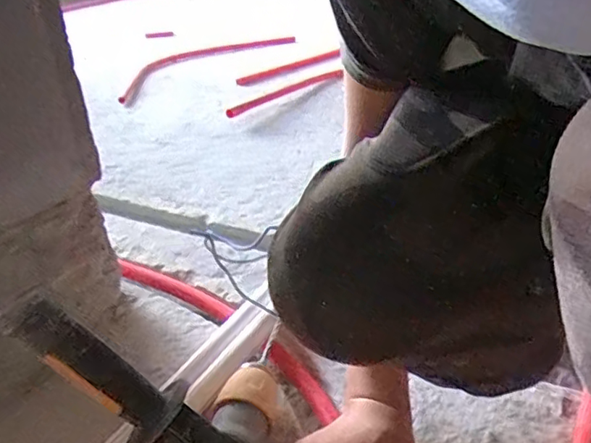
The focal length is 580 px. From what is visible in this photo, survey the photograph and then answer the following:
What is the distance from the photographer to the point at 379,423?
0.449 m

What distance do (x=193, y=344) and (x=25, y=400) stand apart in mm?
183

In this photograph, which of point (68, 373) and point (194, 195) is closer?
point (68, 373)

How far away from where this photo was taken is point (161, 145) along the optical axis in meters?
1.244

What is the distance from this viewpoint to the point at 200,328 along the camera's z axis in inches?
26.62

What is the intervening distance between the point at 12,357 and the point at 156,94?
3.508 ft

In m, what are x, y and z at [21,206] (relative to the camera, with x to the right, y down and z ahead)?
(-0.279, -0.015, 0.587)

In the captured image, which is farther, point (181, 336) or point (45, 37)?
point (181, 336)

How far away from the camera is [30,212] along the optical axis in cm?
59.9

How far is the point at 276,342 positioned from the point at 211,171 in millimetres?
547

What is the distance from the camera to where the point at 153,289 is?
0.760 m

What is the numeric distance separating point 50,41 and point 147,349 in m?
0.340

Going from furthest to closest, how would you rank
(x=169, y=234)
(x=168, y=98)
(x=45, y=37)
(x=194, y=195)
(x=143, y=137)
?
(x=168, y=98) > (x=143, y=137) > (x=194, y=195) > (x=169, y=234) > (x=45, y=37)

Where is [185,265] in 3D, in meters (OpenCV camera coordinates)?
(-0.154, 0.061, 0.807)

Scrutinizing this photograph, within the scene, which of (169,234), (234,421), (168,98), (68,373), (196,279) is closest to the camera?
(68,373)

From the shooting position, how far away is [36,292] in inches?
24.63

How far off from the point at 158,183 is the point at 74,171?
0.419 m

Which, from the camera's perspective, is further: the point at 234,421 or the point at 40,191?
the point at 40,191

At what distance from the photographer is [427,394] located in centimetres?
55.2

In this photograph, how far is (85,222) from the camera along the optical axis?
2.212 feet

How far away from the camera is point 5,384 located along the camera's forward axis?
60.3cm

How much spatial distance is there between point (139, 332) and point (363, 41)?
0.447 metres

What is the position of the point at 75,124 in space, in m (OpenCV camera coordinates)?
(-0.239, -0.105, 0.626)
